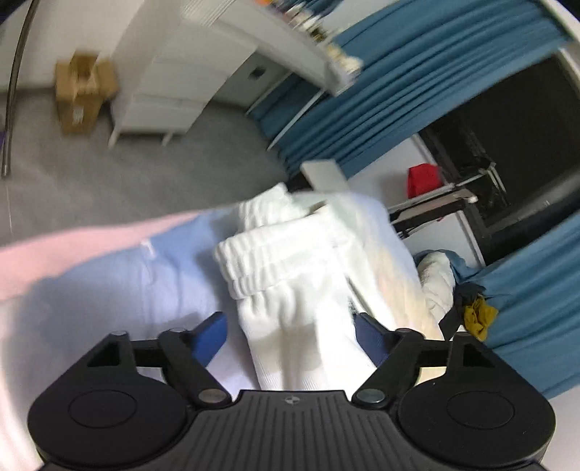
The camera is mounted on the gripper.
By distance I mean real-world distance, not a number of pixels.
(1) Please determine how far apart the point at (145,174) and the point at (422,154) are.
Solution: My estimate is 1.628 m.
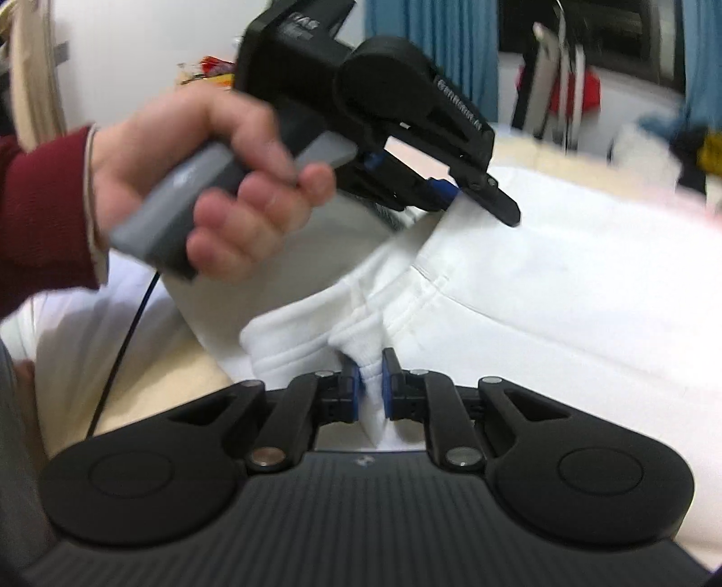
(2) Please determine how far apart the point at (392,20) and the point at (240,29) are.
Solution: My estimate is 0.893 m.
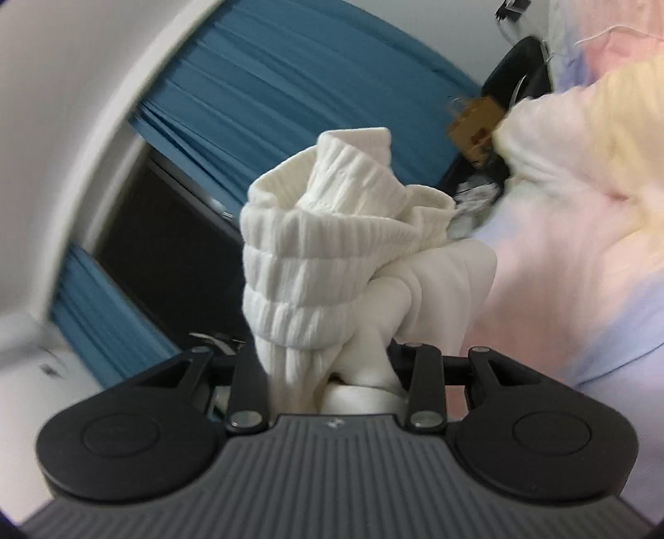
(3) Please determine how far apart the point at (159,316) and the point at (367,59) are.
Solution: My estimate is 2.196 m.
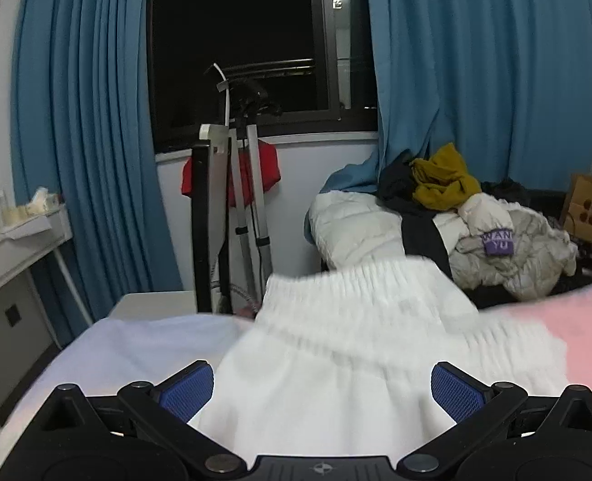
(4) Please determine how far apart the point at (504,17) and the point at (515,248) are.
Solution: My estimate is 1.191 m.
